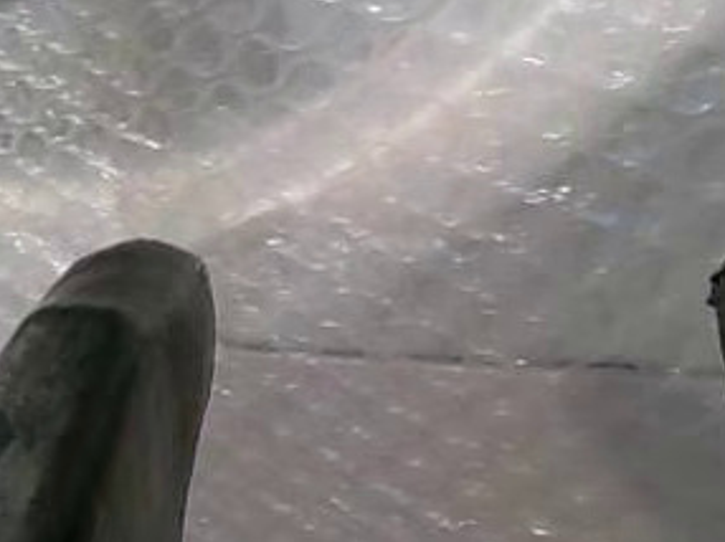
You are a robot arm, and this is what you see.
Which is the more faraway one, the point at (526, 125) or the point at (206, 122)?
Answer:
the point at (206, 122)
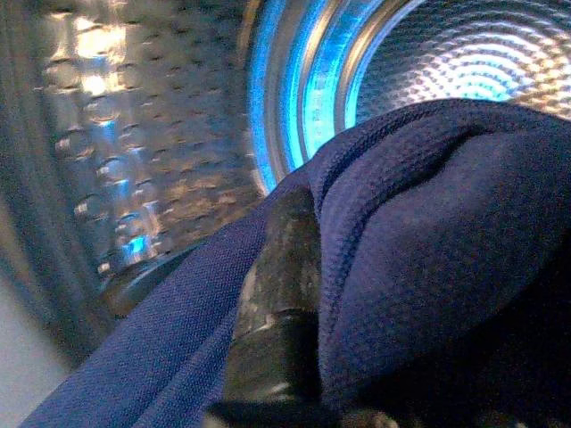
Which is the more faraway one, the point at (273, 386) or the point at (194, 124)?
Answer:
the point at (194, 124)
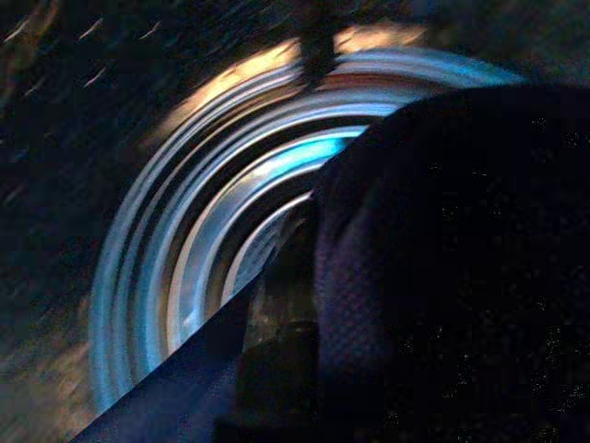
Which is the more faraway one, the point at (161, 188) or the point at (318, 251)?
Answer:
the point at (161, 188)
